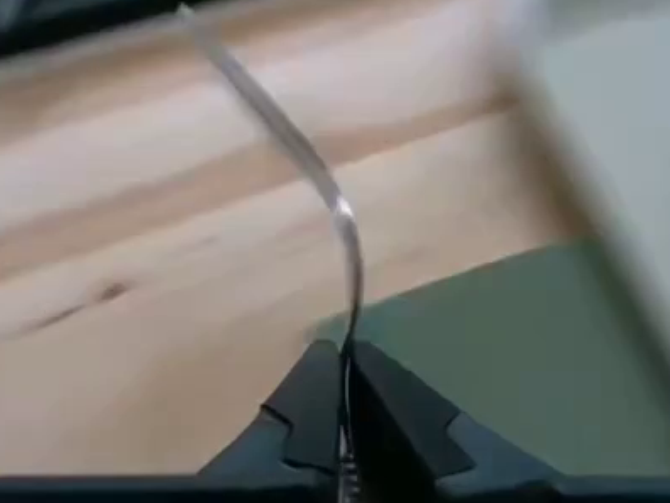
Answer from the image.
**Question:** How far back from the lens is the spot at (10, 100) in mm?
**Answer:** 218 mm.

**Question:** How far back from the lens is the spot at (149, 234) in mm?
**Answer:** 206 mm.

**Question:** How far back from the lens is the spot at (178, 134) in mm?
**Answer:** 224 mm.

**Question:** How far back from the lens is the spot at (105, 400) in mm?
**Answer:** 180 mm.

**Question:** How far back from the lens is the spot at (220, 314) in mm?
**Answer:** 198 mm.

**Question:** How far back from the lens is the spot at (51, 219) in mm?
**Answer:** 202 mm.

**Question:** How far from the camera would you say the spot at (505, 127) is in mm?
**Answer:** 250 mm.

